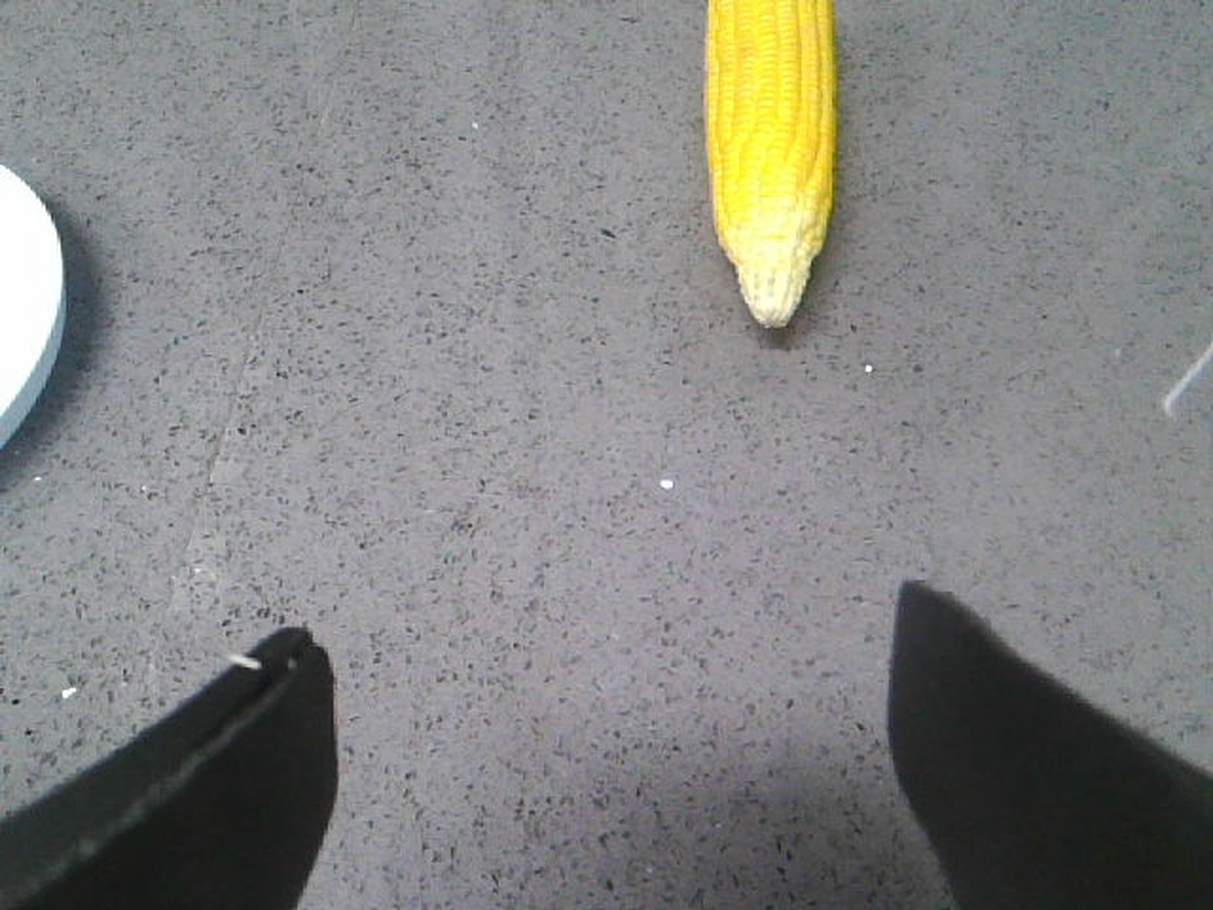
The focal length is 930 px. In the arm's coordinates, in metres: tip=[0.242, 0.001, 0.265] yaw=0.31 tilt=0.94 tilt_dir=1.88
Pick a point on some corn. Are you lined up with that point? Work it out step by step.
Corn: pixel (768, 95)
Where the gripper would land if it went straight down: (623, 879)
Error right in the image ≈ 0.057 m
Error up in the image ≈ 0.248 m
Image right, in the arm's axes = (cos(yaw), sin(yaw)) = (cos(0.31), sin(0.31)) = (0.952, 0.305)
Image up, in the arm's axes = (-sin(yaw), cos(yaw)) = (-0.305, 0.952)
Move = error right · image right + error up · image up = 0.057 · (0.952, 0.305) + 0.248 · (-0.305, 0.952) = (-0.021, 0.253) m
New position = tip + move = (0.242, 0.001) + (-0.021, 0.253) = (0.221, 0.254) m
Distance to move = √((-0.021)² + 0.253²) = 0.254 m
Lined up (within 0.02 m)? 0.254 ≥ 0.02, so no
